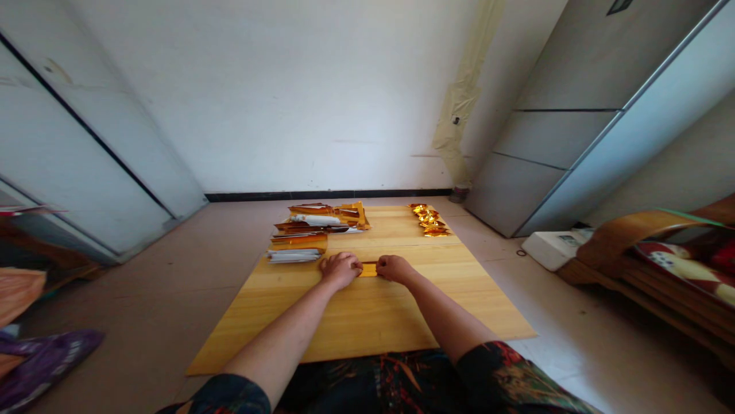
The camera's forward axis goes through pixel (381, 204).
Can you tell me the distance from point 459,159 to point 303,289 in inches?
73.26

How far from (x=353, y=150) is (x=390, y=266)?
146.6cm

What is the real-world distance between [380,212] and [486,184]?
1.30 m

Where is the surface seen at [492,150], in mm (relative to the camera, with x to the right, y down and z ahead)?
(901, -583, 1464)

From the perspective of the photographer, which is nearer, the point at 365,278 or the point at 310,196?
the point at 365,278

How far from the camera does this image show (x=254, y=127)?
133.4 centimetres

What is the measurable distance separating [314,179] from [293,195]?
0.29 meters

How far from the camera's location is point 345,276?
0.39 meters

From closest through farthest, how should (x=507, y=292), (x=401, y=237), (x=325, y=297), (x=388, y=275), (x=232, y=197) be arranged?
(x=325, y=297), (x=388, y=275), (x=401, y=237), (x=507, y=292), (x=232, y=197)

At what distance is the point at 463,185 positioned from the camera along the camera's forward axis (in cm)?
186.5

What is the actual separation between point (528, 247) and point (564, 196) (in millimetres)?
496

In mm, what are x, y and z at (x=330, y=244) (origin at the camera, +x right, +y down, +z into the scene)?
(-158, 163, 555)

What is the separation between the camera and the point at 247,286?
417 mm

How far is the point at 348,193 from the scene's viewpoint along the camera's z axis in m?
1.89

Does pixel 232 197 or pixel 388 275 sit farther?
pixel 232 197

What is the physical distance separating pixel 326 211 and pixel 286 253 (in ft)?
0.85

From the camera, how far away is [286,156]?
1499mm

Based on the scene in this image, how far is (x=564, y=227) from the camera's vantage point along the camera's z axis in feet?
4.92

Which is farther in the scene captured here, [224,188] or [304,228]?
[224,188]

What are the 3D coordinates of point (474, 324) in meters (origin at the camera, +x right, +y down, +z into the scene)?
(0.142, 0.244, 0.277)

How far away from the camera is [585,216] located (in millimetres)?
1469

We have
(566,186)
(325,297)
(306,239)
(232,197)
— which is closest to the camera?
(325,297)

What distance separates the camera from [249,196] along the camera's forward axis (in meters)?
1.71
